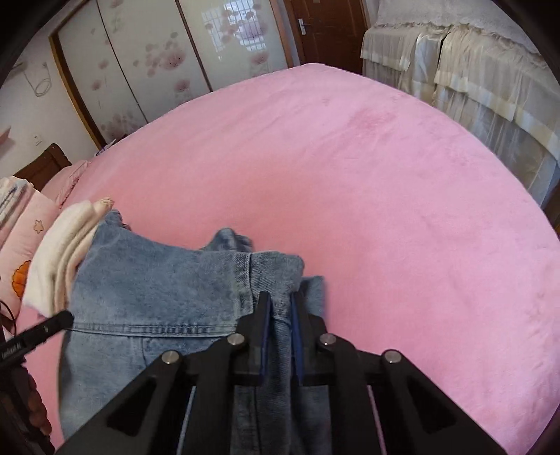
Work out whether the spot at pixel (314,380) or the pink plush bedspread at (385,168) is the more distant one. Answer: the pink plush bedspread at (385,168)
Compare the spot at pixel (350,186) with the spot at pixel (112,162): which one is closer to the camera? Answer: the spot at pixel (350,186)
Estimate how far from the lens the spot at pixel (136,96) is. Give it in centimeters. Answer: 131.4 centimetres
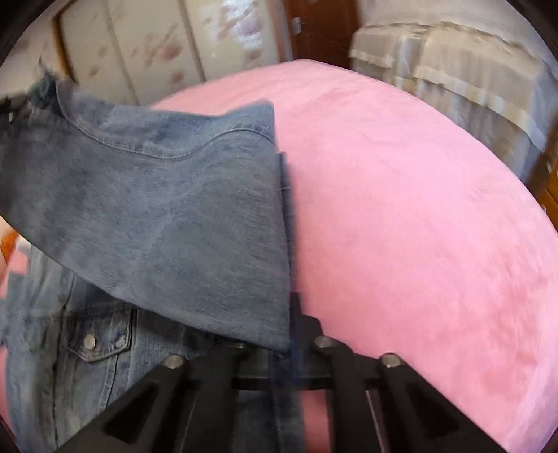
Work out whether the spot at pixel (142,77) or the spot at pixel (384,169) is the more distant one. Answer: the spot at pixel (142,77)
Compare the spot at pixel (352,149) with the spot at pixel (252,64): which one is closer to the camera? Answer: the spot at pixel (352,149)
Estimate how far from the lens the spot at pixel (344,108) is. Give it in centimeters. Answer: 35.6 centimetres
